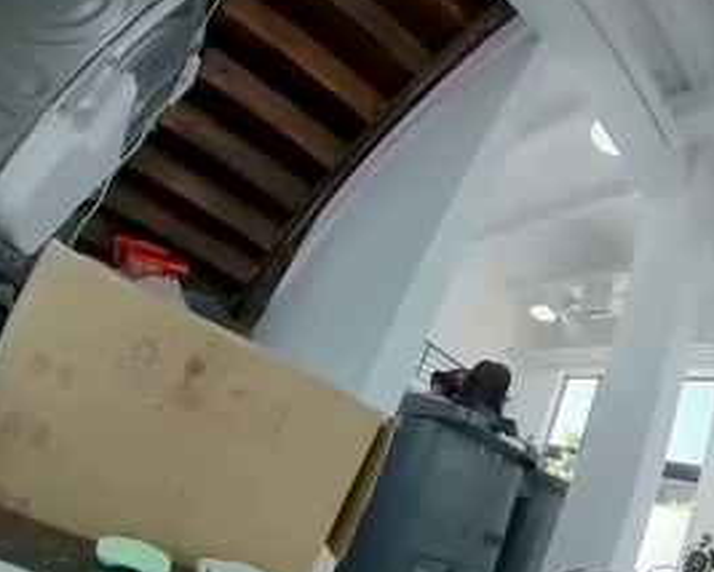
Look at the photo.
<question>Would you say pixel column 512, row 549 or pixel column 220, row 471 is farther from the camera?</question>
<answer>pixel column 512, row 549</answer>
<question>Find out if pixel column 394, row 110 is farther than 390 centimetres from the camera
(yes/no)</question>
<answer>no</answer>
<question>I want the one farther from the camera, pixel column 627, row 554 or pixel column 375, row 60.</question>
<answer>pixel column 375, row 60</answer>
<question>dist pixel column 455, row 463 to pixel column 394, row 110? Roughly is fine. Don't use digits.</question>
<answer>one hundred forty-eight centimetres</answer>
